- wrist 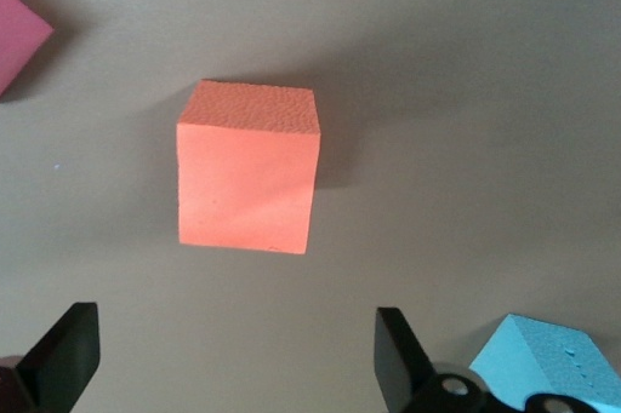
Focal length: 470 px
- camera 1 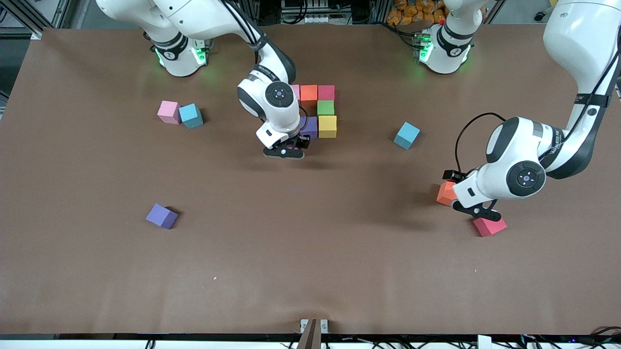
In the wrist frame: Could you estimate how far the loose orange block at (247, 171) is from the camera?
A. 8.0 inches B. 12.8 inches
A

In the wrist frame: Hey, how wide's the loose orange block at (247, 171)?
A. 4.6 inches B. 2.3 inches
B

